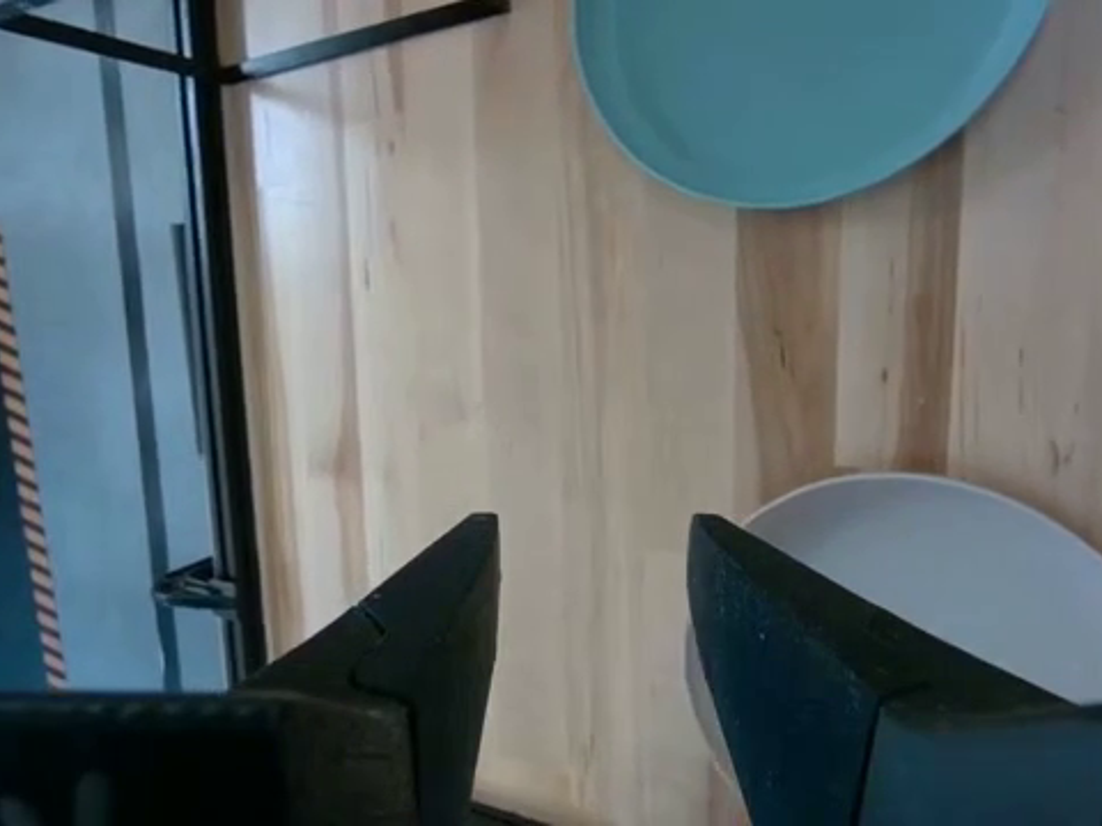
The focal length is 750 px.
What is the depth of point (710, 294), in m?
0.341
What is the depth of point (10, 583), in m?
2.309
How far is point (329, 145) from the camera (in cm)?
43.0
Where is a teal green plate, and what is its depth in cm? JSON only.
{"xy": [772, 102], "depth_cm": 31.6}
